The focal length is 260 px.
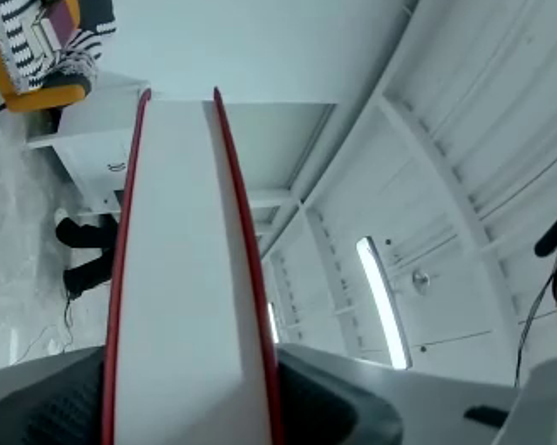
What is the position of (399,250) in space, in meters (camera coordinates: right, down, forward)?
(1.143, 0.252, 2.451)

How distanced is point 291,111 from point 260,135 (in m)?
0.386

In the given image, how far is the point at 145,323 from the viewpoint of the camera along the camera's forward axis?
8.6 centimetres

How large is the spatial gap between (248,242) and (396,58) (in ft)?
7.962

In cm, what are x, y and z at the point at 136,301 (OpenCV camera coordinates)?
(-5.5, 3.2, 8.8)

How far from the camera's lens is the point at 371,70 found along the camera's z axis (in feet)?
6.906

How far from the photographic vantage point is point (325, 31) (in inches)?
65.57

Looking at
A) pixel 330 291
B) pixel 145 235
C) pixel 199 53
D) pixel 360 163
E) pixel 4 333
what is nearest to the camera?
pixel 145 235

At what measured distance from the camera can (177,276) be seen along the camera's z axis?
0.321 feet

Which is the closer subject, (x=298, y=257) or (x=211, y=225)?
(x=211, y=225)

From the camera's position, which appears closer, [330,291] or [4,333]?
[4,333]

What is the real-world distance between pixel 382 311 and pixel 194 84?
2.358 meters

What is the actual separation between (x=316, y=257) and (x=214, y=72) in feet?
8.244

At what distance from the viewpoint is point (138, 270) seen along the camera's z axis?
93 millimetres

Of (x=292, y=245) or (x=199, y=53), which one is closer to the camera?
(x=199, y=53)

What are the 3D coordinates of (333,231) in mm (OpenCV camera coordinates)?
(705, 117, 3393)

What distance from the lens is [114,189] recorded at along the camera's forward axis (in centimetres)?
168.8

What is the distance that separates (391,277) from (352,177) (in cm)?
112.9

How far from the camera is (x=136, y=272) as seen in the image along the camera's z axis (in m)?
0.092

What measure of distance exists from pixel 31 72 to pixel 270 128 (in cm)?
214.9

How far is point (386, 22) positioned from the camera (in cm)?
172.5

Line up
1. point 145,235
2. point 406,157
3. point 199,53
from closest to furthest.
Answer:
point 145,235 < point 199,53 < point 406,157

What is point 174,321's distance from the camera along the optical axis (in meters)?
0.090
